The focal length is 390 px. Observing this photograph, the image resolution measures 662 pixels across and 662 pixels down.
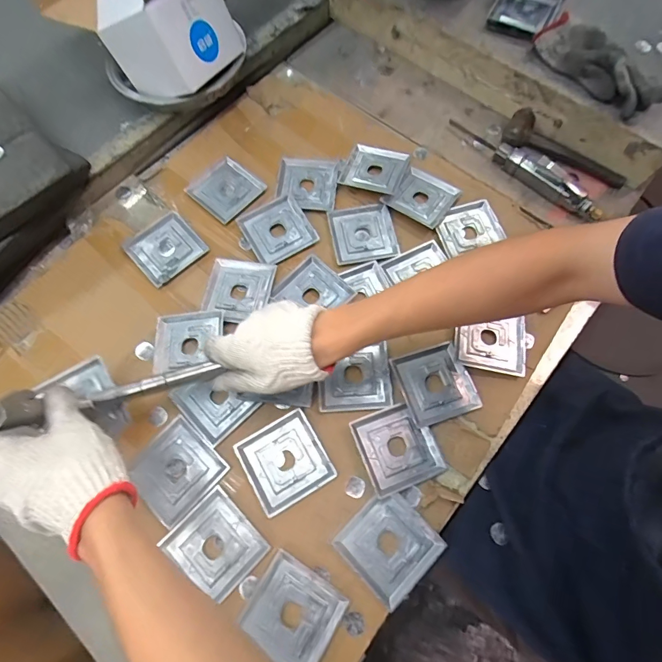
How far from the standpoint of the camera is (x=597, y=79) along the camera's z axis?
0.531 m

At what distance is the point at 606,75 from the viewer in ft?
1.736

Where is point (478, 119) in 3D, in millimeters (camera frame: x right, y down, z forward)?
(237, -340, 626)

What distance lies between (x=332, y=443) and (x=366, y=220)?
1.026ft

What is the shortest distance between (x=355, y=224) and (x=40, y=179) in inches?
16.20

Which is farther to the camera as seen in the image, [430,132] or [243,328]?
[430,132]

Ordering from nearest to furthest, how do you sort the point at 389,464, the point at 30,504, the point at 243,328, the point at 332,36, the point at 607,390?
the point at 30,504 < the point at 243,328 < the point at 389,464 < the point at 607,390 < the point at 332,36

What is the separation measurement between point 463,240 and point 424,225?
5.9 cm

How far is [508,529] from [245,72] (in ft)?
2.535

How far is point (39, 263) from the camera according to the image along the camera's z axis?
559mm

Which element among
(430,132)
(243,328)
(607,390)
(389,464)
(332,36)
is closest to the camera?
(243,328)

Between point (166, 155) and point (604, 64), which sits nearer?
point (604, 64)

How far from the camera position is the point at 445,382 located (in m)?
0.482

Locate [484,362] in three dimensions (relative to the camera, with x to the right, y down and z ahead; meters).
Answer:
(0.192, 0.039, 0.486)

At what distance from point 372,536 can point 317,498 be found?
0.072 meters

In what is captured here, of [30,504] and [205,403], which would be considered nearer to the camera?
[30,504]

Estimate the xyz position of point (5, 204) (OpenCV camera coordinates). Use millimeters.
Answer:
(-404, -156, 482)

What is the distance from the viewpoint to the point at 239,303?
0.518 metres

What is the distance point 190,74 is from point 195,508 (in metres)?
0.577

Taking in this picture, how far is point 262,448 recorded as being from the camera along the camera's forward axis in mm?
461

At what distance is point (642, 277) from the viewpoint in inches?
10.38

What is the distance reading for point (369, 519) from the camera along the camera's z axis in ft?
1.424

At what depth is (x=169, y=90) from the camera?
22.61 inches
